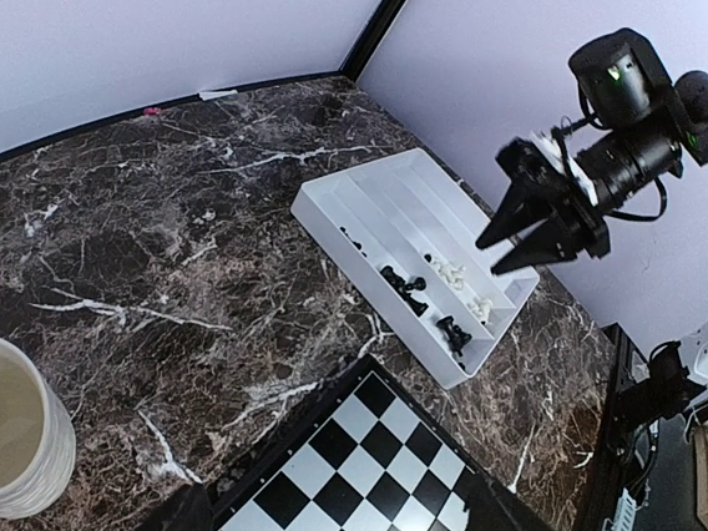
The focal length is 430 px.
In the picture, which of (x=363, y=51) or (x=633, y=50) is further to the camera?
(x=363, y=51)

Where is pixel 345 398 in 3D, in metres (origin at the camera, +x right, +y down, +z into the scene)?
(-0.006, 0.110, 0.344)

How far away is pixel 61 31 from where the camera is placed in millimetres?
304

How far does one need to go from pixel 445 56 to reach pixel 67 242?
0.680 metres

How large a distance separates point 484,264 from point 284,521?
0.432 meters

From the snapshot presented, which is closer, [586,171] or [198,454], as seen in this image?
[198,454]

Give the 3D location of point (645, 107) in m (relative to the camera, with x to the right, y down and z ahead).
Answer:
(0.230, -0.125, 0.269)

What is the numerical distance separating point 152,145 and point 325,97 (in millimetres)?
328

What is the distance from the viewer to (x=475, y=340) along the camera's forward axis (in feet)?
1.530

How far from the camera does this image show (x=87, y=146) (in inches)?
14.96

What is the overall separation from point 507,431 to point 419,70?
0.638 m

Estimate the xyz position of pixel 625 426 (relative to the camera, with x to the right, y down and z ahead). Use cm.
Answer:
(41.3, 23.8, 52.6)

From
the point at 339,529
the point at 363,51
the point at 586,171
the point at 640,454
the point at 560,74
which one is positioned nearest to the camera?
the point at 339,529

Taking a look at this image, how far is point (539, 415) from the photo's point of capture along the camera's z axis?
0.469m

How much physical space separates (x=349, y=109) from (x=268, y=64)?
0.152 metres

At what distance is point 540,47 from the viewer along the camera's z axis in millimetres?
609

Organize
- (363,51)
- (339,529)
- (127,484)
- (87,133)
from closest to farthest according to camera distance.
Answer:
(127,484), (339,529), (87,133), (363,51)

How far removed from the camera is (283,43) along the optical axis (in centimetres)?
60.3

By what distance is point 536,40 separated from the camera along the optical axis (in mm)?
608

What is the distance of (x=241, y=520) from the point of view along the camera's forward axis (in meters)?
0.246

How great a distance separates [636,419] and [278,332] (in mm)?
540

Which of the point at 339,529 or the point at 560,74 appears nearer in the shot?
the point at 339,529

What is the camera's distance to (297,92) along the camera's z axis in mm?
633
